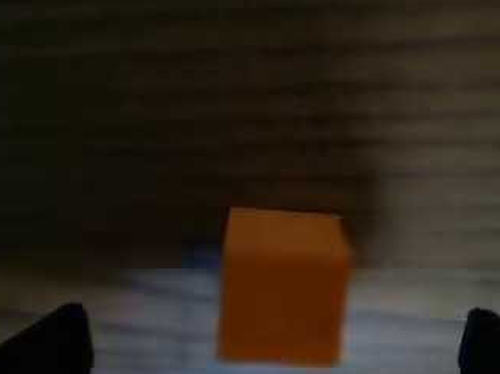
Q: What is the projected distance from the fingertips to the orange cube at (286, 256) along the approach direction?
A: 11 mm.
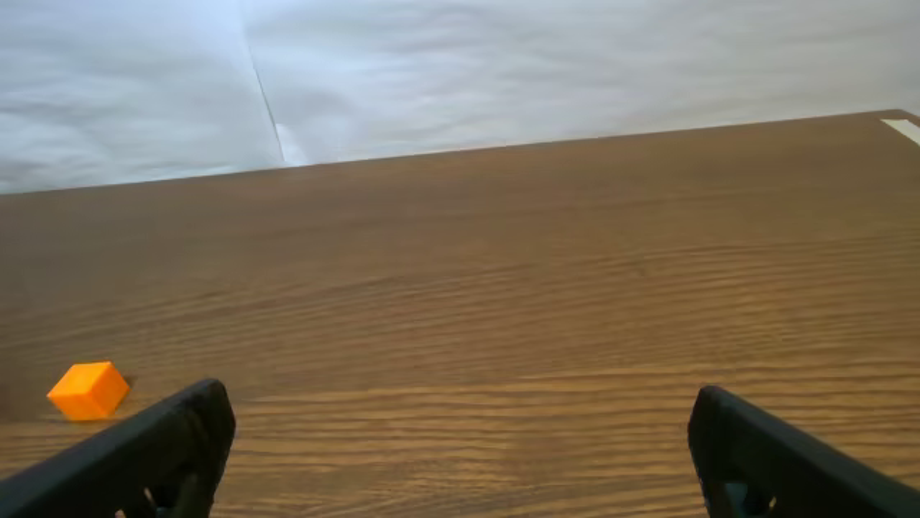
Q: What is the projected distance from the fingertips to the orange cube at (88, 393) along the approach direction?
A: 145 mm.
